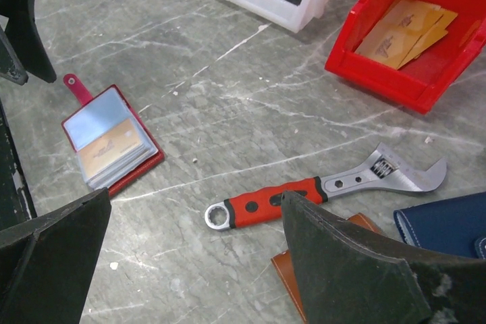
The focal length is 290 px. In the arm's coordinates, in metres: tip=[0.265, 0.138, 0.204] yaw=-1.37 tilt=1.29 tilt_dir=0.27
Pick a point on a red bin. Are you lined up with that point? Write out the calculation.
Red bin: at (415, 84)
Where the gripper would land if lowered vertically: (241, 246)
Offset right in the picture ≈ 0.195 m
Offset up in the picture ≈ 0.151 m
Picture right, in the arm's axes = (cos(yaw), sin(yaw)) = (cos(-1.37), sin(-1.37)) = (0.199, -0.980)
Picture up, in the arm's axes = (-sin(yaw), cos(yaw)) = (0.980, 0.199)
Move = offset right × picture right + offset up × picture up = 0.195 × (0.199, -0.980) + 0.151 × (0.980, 0.199) = (0.187, -0.161) m
Target = tip + move = (0.265, 0.138) + (0.187, -0.161) = (0.452, -0.023) m
Length of the move = √(0.187² + (-0.161)²) = 0.247 m
Lined up (within 0.02 m)? 0.247 ≥ 0.02, so no
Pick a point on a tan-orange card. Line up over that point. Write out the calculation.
Tan-orange card: at (111, 146)
Where the gripper would land if lowered vertically: (241, 246)
Offset right in the picture ≈ -0.166 m
Offset up in the picture ≈ 0.133 m
Picture right, in the arm's axes = (cos(yaw), sin(yaw)) = (cos(-1.37), sin(-1.37)) = (0.199, -0.980)
Picture up, in the arm's axes = (-sin(yaw), cos(yaw)) = (0.980, 0.199)
Move = offset right × picture right + offset up × picture up = -0.166 × (0.199, -0.980) + 0.133 × (0.980, 0.199) = (0.097, 0.189) m
Target = tip + move = (0.265, 0.138) + (0.097, 0.189) = (0.362, 0.327) m
Length of the move = √(0.097² + 0.189²) = 0.212 m
Lined up to begin with (within 0.02 m)? 0.212 ≥ 0.02, so no
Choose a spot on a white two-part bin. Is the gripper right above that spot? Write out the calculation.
White two-part bin: at (291, 15)
Where the gripper would land if lowered vertically: (241, 246)
Offset right in the picture ≈ 0.086 m
Offset up in the picture ≈ 0.282 m
Picture right, in the arm's axes = (cos(yaw), sin(yaw)) = (cos(-1.37), sin(-1.37)) = (0.199, -0.980)
Picture up, in the arm's axes = (-sin(yaw), cos(yaw)) = (0.980, 0.199)
Move = offset right × picture right + offset up × picture up = 0.086 × (0.199, -0.980) + 0.282 × (0.980, 0.199) = (0.293, -0.028) m
Target = tip + move = (0.265, 0.138) + (0.293, -0.028) = (0.558, 0.110) m
Length of the move = √(0.293² + (-0.028)²) = 0.294 m
Lined up (within 0.02 m)? 0.294 ≥ 0.02, so no
